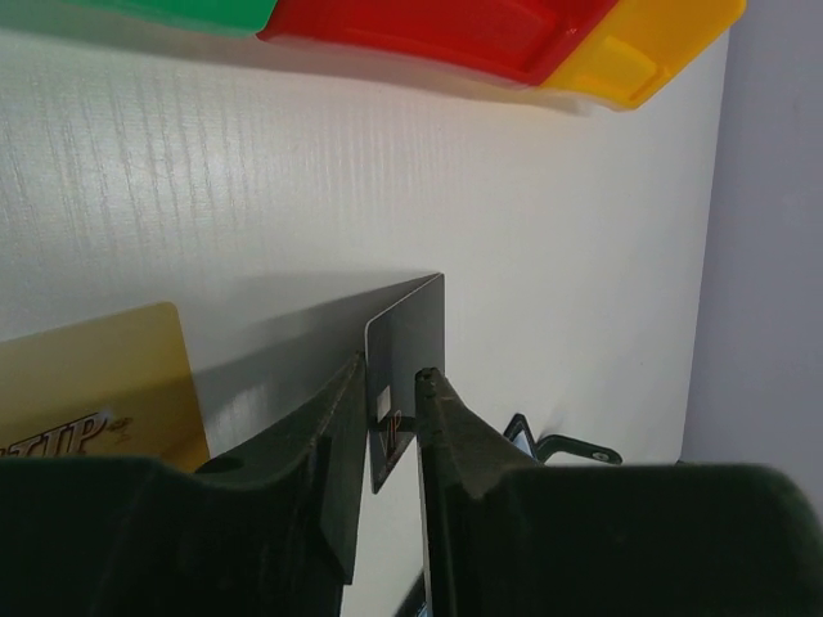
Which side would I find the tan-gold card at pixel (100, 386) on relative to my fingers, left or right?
Left
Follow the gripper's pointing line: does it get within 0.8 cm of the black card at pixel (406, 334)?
No
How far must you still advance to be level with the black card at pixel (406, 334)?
3.1 cm
